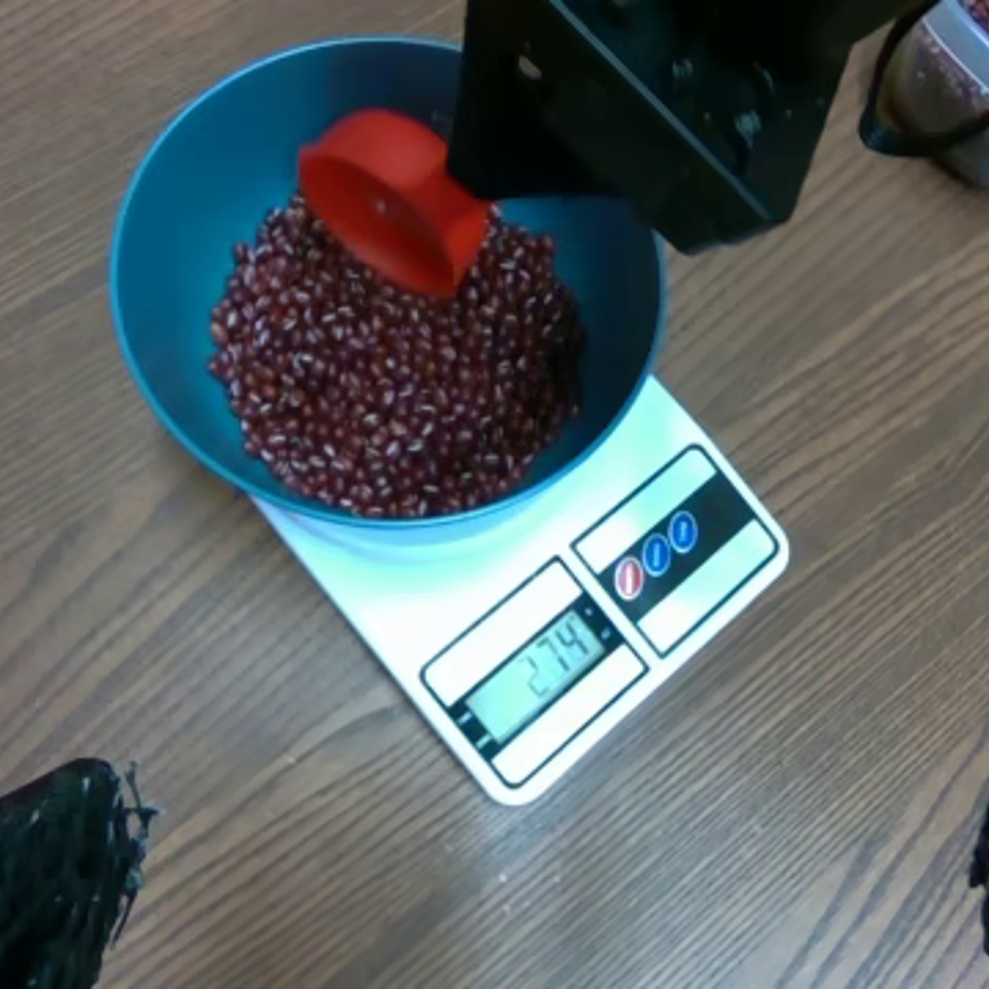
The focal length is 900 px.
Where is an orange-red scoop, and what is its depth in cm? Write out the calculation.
Location: (402, 215)
Endpoints: (331, 129), (469, 267)
Apparent size = sqrt((469 - 331)^2 + (267 - 129)^2) = 195 px
Actual size ≈ 6.0 cm
Depth = focal length * actual size / apparent size = 900 * 6.0 / 195 = 27.7 cm
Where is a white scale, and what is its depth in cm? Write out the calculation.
Location: (528, 619)
Endpoints: (381, 663), (688, 418)
Apparent size = sqrt((688 - 381)^2 + (663 - 418)^2) = 393 px
Actual size ≈ 15.1 cm
Depth = focal length * actual size / apparent size = 900 * 15.1 / 393 = 34.6 cm
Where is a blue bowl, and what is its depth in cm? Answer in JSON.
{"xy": [218, 168], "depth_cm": 29.2}
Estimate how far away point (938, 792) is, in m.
0.352
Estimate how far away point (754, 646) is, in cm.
35.8
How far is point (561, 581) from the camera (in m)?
0.334
